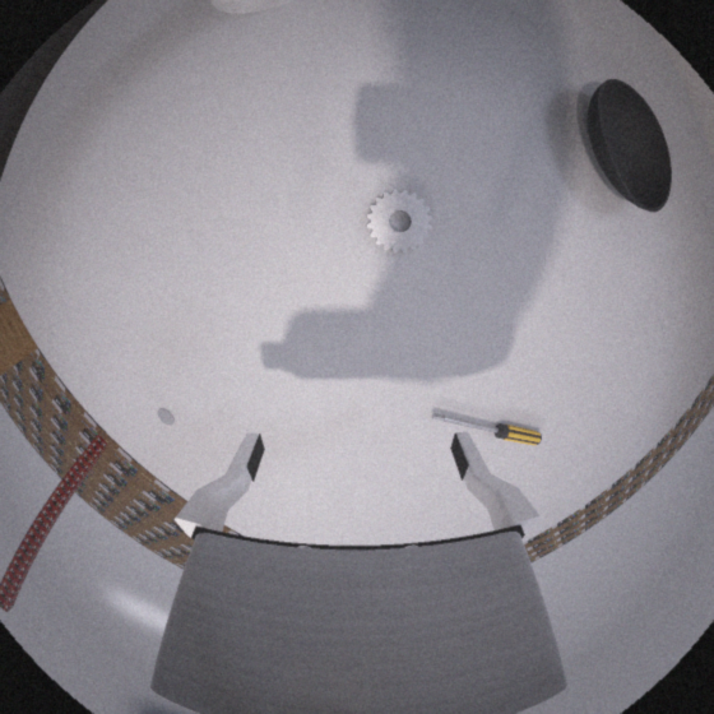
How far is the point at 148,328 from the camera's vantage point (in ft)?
0.59

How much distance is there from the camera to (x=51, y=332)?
17.4cm

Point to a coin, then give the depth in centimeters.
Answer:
(166, 416), 21.7 centimeters

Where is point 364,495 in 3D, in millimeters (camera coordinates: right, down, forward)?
(7, 146, 266)

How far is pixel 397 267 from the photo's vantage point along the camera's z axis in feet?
0.54

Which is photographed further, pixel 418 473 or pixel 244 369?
pixel 418 473

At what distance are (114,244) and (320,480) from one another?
0.934ft

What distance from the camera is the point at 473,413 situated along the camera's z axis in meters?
0.22

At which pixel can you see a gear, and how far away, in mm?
(409, 209), 142 mm

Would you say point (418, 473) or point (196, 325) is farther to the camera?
point (418, 473)

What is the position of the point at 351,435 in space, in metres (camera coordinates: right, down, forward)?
(-0.005, 0.066, 0.226)

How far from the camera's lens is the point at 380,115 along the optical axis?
12.0cm

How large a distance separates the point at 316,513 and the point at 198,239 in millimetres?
298

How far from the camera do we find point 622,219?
5.34 inches

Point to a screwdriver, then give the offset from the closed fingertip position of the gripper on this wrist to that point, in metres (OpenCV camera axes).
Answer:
(499, 430), offset (0.125, 0.021, 0.081)

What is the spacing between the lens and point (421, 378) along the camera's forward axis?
0.659ft

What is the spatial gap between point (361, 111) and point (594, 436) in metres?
0.41

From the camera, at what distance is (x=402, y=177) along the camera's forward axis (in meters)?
0.14

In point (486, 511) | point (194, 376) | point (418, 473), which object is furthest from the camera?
point (486, 511)

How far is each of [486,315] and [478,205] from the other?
76mm
